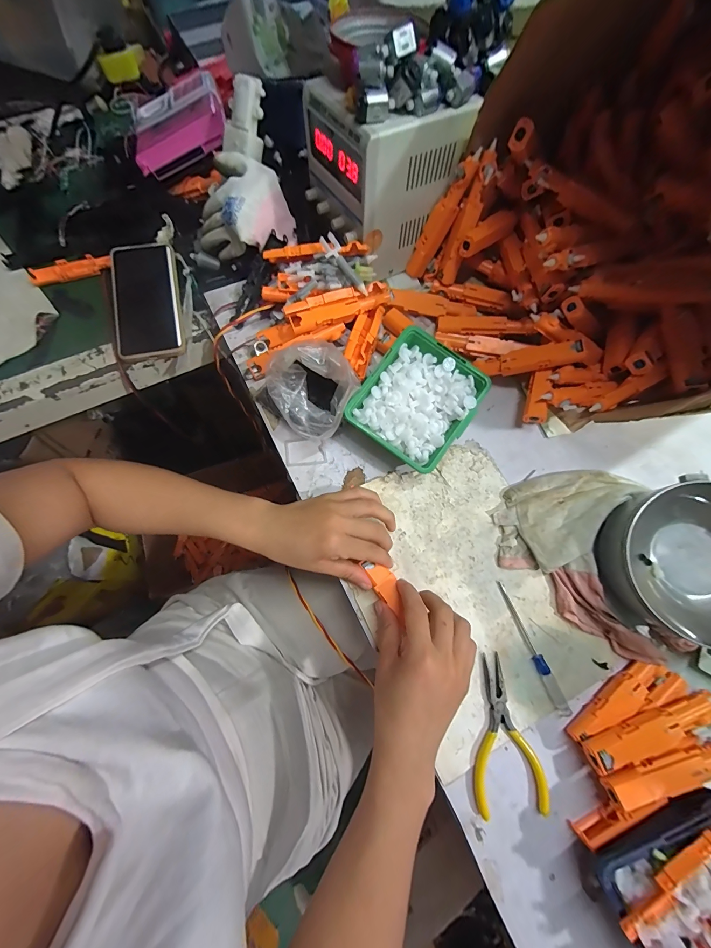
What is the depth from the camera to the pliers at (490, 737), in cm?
31.3
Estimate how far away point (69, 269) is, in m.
0.457
